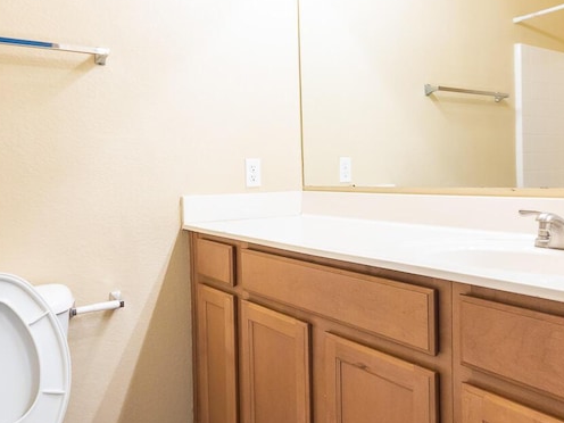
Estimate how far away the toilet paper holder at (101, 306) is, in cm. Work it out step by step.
Opposite edges: (70, 317), (123, 298)
Actual span ≈ 17.5 cm
Span in pixels = √((123 - 70)² + (317 - 298)²) = 56 px
Focal length ≈ 500 px
Distance = focal length · actual span / span in pixels = 500 · 17.5 / 56 = 156.2 cm
